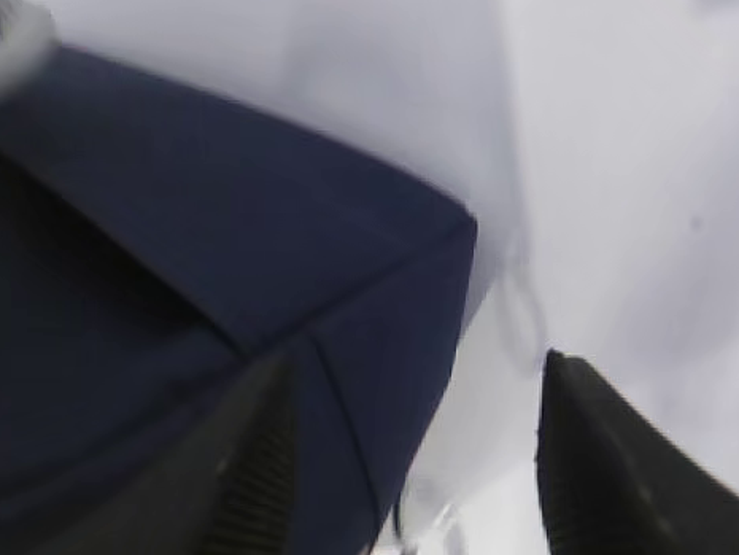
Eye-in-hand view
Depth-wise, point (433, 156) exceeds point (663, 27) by 3.9 cm.
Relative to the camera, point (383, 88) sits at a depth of 27.8 cm.
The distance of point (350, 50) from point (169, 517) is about 23.1 cm.
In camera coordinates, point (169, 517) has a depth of 7.9 cm.
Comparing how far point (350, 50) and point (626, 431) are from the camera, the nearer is point (626, 431).
